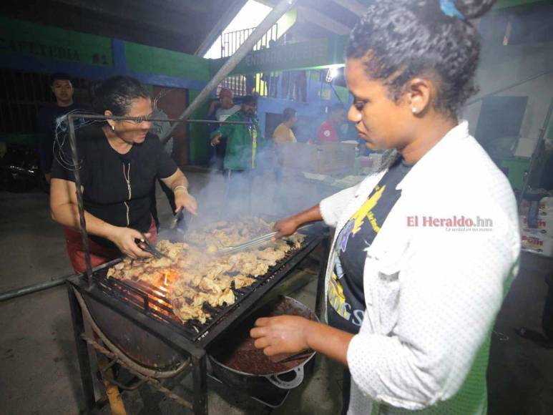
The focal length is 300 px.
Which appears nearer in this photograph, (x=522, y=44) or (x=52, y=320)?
(x=52, y=320)

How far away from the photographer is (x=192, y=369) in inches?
55.6

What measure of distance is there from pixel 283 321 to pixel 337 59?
7.37m

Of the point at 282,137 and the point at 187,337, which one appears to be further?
the point at 282,137

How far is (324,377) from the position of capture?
10.4 feet

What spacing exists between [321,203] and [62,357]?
10.8ft

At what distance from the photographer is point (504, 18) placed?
5.86 meters

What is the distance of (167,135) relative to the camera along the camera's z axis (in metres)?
3.82

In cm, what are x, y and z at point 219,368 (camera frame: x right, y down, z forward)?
(-42, 119, 220)

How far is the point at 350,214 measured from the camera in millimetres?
1472

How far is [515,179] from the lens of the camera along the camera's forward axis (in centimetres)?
706

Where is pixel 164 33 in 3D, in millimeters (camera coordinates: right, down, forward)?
(-5116, -7903, 13578)

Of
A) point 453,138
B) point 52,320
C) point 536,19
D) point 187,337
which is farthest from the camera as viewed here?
point 536,19

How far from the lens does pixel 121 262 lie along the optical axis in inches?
84.0

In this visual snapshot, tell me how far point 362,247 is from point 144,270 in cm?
157

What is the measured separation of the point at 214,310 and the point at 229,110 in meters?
7.79

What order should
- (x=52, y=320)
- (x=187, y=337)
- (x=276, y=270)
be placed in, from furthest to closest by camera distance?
(x=52, y=320) > (x=276, y=270) > (x=187, y=337)

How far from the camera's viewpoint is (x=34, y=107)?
927 centimetres

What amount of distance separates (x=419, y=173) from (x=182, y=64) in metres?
13.9

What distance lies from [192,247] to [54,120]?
139 inches

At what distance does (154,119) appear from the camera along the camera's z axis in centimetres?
189

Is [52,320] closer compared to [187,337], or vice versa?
[187,337]

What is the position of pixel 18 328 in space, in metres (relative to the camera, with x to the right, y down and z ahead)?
(-3.12, 1.46, 3.60)
